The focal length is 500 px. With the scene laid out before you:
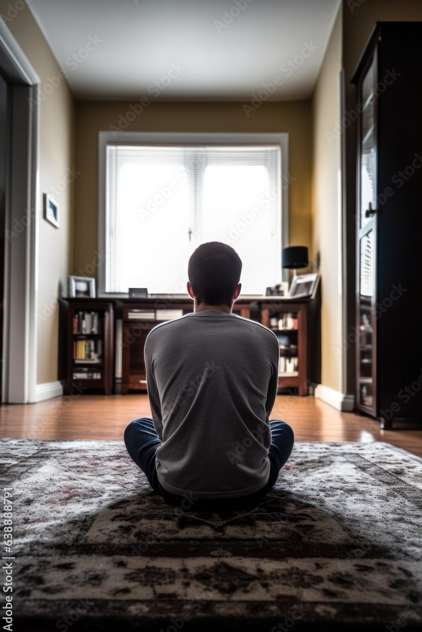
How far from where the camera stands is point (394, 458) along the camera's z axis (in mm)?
1921

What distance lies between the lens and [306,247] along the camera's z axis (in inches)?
191

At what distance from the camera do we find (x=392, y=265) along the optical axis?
2.83m

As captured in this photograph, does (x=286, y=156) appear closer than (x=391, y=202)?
No

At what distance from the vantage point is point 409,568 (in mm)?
924

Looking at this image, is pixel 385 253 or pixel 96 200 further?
pixel 96 200

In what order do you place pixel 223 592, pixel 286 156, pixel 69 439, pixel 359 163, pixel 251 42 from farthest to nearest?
pixel 286 156, pixel 251 42, pixel 359 163, pixel 69 439, pixel 223 592

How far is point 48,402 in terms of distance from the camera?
3.95 metres

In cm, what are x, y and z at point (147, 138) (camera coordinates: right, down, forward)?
(-68, -189, 535)

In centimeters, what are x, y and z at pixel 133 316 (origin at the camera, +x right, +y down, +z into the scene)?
(-74, 0, 485)

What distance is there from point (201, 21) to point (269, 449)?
3.86 meters

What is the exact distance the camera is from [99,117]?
5368 millimetres

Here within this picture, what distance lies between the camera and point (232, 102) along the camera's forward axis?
5.39m

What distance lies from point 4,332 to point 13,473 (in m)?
2.42

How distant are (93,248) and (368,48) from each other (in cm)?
327

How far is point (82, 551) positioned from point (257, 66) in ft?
15.6

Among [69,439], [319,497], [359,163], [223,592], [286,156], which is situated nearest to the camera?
[223,592]

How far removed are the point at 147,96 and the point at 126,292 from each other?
206 centimetres

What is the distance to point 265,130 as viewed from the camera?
5373mm

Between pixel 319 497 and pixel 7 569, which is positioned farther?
pixel 319 497

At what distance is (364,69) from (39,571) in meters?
3.45

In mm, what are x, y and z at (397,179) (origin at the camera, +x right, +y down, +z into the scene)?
(1051, -769, 2842)

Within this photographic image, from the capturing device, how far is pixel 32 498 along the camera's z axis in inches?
53.4
